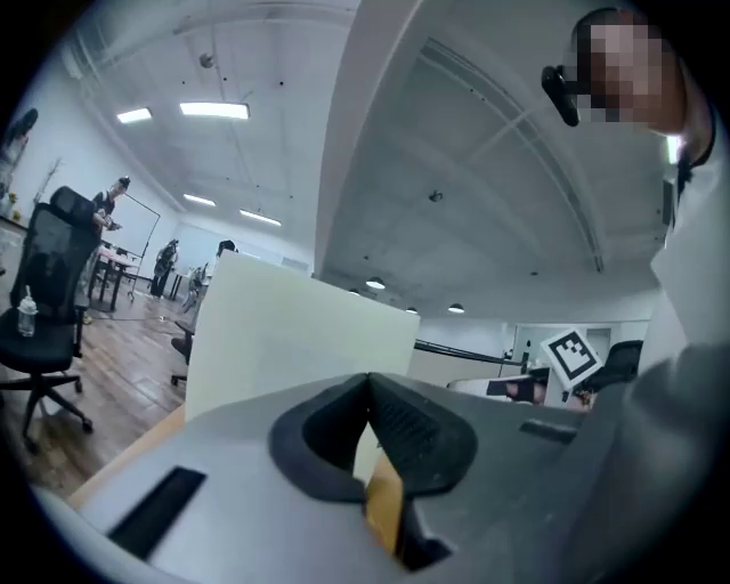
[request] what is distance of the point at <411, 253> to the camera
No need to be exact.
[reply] Close to 436 cm.
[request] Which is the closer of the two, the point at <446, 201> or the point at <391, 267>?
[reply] the point at <446, 201>
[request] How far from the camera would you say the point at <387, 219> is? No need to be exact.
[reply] Depth: 352 cm.
